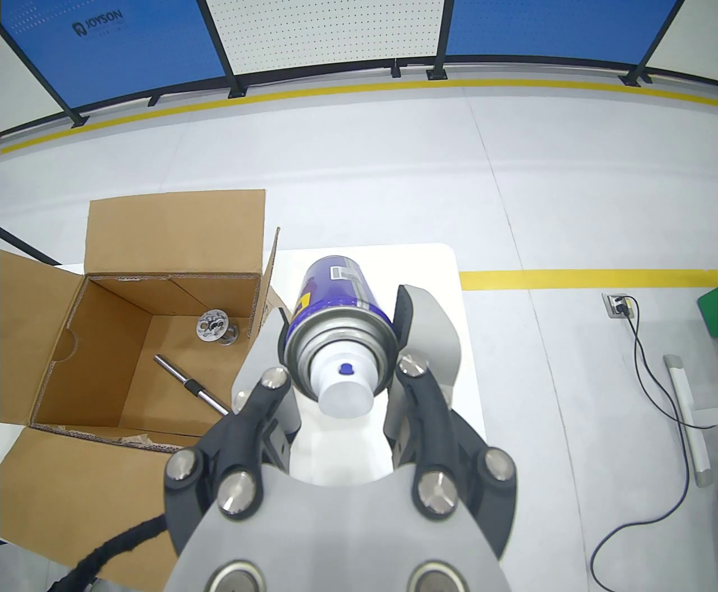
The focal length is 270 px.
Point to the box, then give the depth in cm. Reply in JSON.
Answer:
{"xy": [141, 246], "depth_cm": 39.6}

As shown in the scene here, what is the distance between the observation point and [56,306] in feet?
1.259

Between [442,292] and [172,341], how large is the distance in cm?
51.9

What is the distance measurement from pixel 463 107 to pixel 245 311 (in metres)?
1.999

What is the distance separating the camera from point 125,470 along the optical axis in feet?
0.954

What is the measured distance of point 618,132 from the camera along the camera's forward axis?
1514mm

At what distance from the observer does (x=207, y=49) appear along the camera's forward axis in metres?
1.760

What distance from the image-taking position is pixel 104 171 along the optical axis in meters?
1.748

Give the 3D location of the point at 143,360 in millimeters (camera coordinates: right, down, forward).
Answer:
(-383, 112, 506)

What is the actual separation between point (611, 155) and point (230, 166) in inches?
89.69

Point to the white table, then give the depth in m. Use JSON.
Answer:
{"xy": [426, 279], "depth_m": 0.529}

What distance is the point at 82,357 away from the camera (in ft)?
1.349

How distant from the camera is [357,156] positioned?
1.582 meters

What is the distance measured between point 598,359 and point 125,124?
3261 millimetres

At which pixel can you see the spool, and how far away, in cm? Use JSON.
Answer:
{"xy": [215, 327], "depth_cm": 46.6}

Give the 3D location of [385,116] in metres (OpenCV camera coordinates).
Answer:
(0.245, -1.208, 1.716)

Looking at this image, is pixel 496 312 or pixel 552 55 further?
pixel 552 55

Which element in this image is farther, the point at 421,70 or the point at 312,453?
the point at 421,70

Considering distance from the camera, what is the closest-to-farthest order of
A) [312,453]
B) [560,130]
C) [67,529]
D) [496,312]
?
[67,529] < [312,453] < [496,312] < [560,130]

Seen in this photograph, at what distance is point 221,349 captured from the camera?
0.503 m

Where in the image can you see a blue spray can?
(336, 315)
